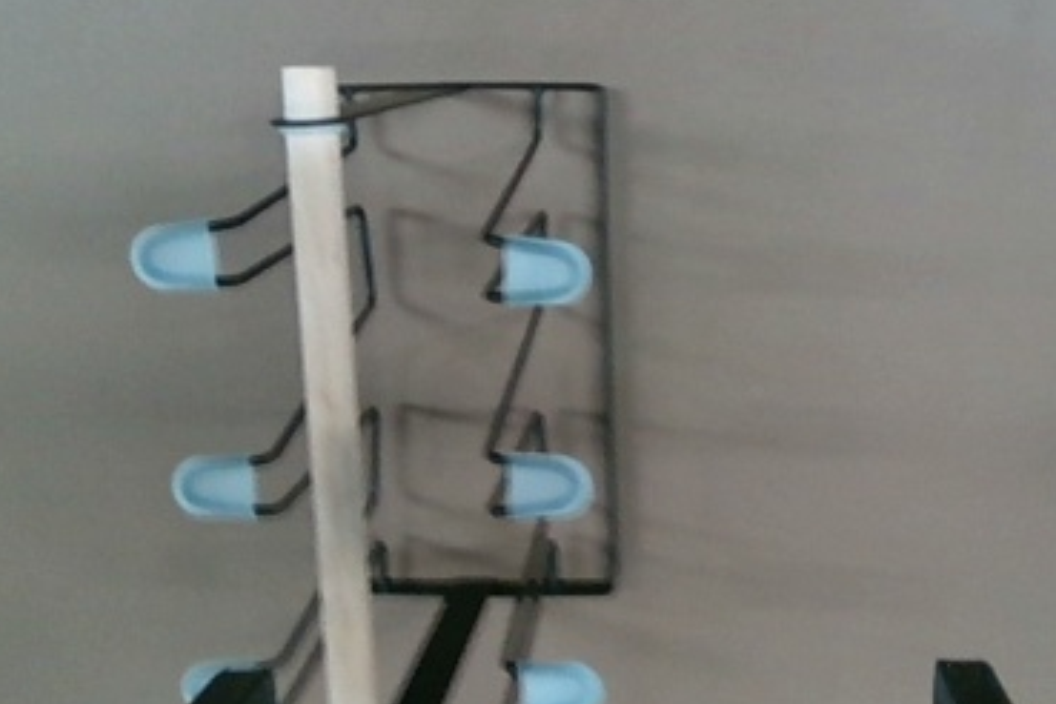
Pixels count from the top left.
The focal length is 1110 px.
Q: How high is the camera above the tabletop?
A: 46.4 centimetres
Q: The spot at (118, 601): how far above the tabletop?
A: 0.0 centimetres
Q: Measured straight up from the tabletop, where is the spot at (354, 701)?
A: 18.7 centimetres
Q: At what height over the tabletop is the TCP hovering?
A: 31.6 centimetres
